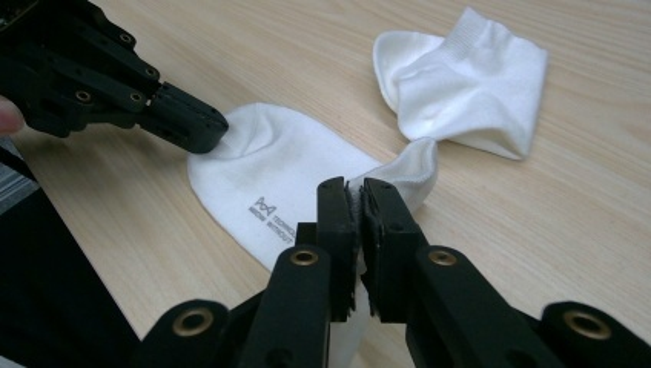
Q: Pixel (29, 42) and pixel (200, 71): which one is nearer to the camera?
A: pixel (29, 42)
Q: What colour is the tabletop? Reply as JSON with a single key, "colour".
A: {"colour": "light brown"}
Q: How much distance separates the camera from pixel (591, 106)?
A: 18.8 centimetres
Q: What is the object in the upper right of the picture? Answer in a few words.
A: A folded white sock
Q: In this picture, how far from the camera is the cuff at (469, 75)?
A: 18.7 centimetres
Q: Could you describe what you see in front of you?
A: White socks are lying on a light wood-grain surface, one of them bunched up on its own toward the upper right. My black gripper jaws are closed on part of a sock with grey printing on it, while another black gripper touches its other end from the left.
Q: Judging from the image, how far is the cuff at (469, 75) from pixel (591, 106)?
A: 7.3 centimetres
